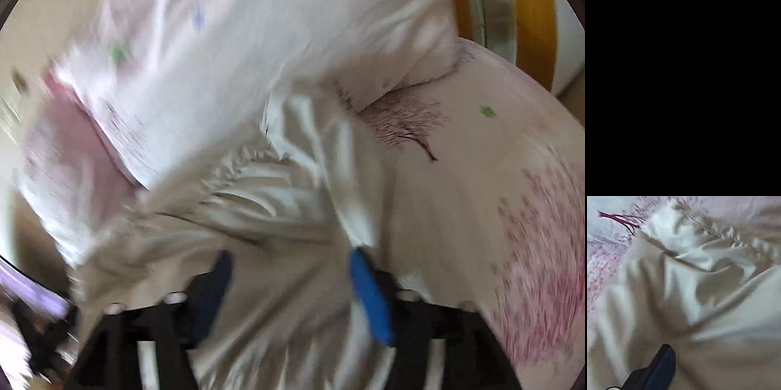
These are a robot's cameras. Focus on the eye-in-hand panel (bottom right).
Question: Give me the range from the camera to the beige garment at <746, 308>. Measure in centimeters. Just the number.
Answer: 12.8

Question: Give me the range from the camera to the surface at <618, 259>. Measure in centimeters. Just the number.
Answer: 26.6

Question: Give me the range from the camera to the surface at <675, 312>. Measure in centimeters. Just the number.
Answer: 13.4

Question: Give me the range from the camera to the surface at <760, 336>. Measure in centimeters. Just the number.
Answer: 12.5

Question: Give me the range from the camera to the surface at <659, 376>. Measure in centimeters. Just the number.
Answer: 9.7

